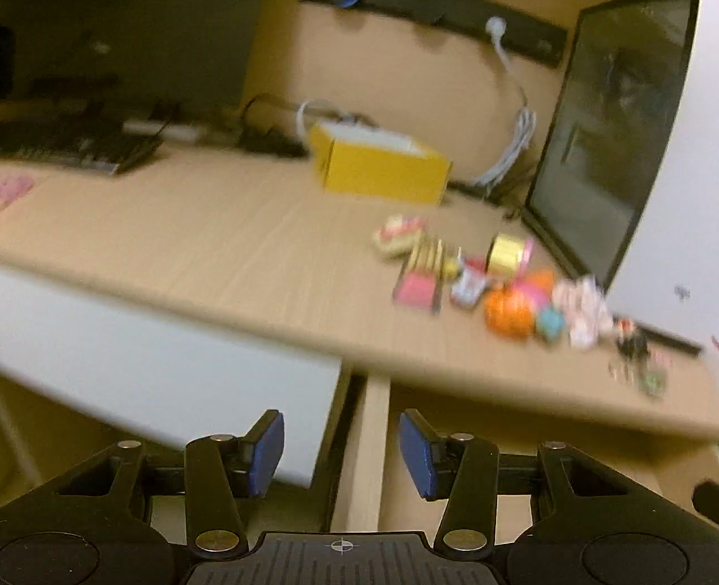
* **pixel (117, 381) distance to camera (cm):** 33.1
* **pixel (615, 131) depth from viewpoint (cm):** 42.4
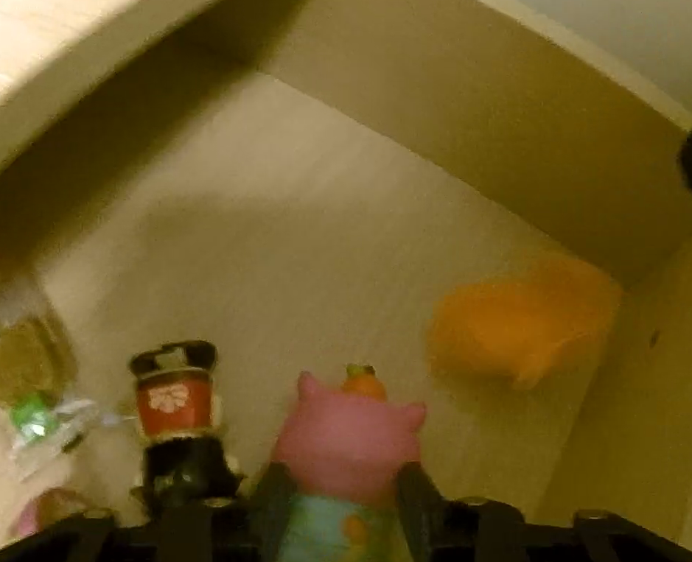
* **pixel (599, 529) distance to camera (cm):** 8.1
* **pixel (101, 159) depth from viewpoint (cm):** 21.5
